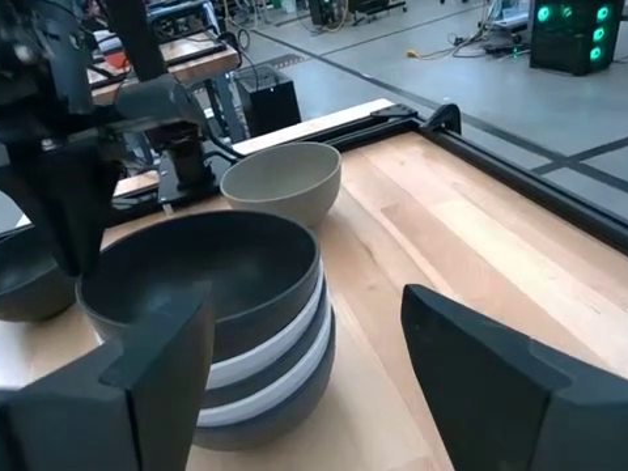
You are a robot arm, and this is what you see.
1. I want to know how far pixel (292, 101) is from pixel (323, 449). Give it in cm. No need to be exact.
Around 212 cm.
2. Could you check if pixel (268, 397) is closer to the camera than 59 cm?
yes
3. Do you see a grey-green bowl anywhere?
yes
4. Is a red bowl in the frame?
no
